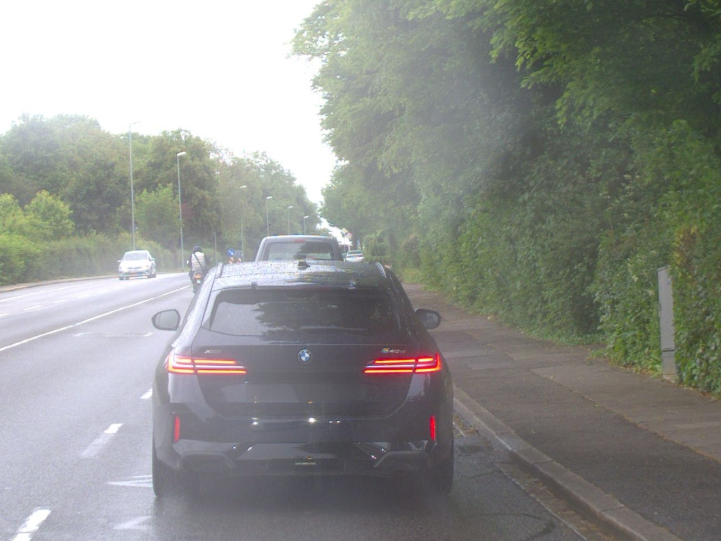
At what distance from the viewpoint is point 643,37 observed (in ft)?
72.4

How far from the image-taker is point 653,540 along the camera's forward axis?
9.74 m

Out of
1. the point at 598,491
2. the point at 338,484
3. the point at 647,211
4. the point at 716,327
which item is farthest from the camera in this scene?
the point at 647,211

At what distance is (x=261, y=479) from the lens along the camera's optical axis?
1071 centimetres

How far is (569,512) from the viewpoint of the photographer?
1073 centimetres

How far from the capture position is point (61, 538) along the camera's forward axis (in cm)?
1060

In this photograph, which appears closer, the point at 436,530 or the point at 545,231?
the point at 436,530

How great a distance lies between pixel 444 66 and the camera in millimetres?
30662

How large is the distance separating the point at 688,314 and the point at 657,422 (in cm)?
315

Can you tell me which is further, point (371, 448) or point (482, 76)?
point (482, 76)

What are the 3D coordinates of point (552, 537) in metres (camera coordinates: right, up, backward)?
(1.06, -1.47, -10.55)

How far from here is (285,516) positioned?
10.7 m

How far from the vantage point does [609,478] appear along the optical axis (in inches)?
477

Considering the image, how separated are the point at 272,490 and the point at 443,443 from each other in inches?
39.5

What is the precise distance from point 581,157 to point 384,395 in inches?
726

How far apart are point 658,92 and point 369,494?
10334mm

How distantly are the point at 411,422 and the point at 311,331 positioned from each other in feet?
2.53

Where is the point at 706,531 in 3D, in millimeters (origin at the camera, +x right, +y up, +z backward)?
(1791, -1345, -9908)

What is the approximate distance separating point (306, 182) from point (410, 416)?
1.44 metres

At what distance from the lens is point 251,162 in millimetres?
10795

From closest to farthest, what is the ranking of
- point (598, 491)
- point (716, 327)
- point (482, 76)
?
point (598, 491)
point (716, 327)
point (482, 76)

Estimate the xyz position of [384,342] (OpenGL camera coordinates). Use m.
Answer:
(0.14, -0.41, -10.81)

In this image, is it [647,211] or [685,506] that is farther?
[647,211]
